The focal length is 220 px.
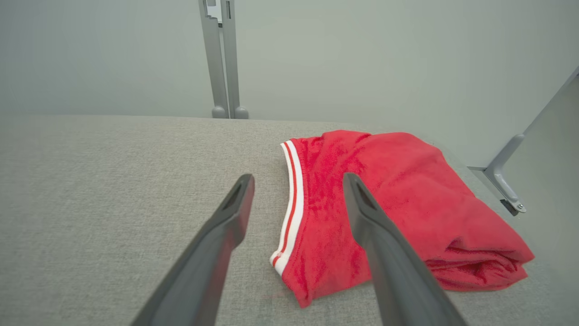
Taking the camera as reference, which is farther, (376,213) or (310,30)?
(310,30)

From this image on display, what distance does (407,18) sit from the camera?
21.27 inches

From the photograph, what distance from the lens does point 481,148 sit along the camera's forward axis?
81.8 cm

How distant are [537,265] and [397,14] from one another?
564 mm

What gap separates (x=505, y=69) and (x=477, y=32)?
171 millimetres

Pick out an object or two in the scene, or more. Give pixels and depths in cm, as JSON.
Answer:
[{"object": "garment", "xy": [398, 199], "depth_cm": 18.7}, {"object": "metal bracket", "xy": [501, 181], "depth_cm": 80.0}]

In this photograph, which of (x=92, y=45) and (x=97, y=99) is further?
(x=97, y=99)

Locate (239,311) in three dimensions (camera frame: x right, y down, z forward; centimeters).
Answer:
(-3.7, 11.5, 16.9)

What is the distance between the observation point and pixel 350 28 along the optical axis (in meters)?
0.549

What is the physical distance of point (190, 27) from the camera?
524 millimetres

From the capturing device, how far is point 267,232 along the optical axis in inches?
8.65

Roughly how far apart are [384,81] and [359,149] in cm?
50.6

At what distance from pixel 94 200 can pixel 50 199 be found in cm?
4.6

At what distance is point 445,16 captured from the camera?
1.760ft

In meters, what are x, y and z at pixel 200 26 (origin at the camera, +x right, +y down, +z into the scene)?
(-0.211, -0.323, 0.523)

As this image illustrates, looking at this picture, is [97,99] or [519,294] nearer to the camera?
[519,294]

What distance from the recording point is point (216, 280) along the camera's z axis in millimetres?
67

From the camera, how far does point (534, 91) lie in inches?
26.69
